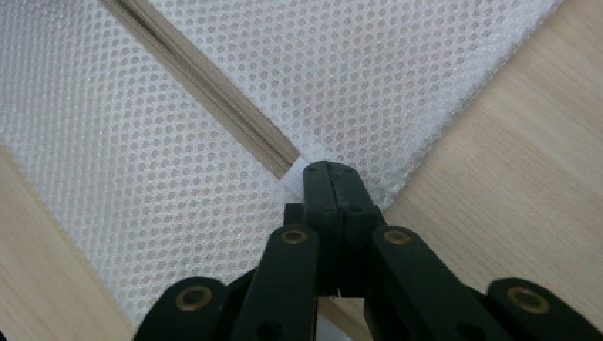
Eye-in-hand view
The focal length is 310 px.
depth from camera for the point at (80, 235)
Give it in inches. 4.8 inches.
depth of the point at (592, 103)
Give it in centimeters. 10.6 centimeters.
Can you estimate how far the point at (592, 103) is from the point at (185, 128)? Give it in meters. 0.146 meters.
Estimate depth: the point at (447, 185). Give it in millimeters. 107 millimeters.
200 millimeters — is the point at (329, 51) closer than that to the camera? Yes.
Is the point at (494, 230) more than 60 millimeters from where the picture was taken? Yes.
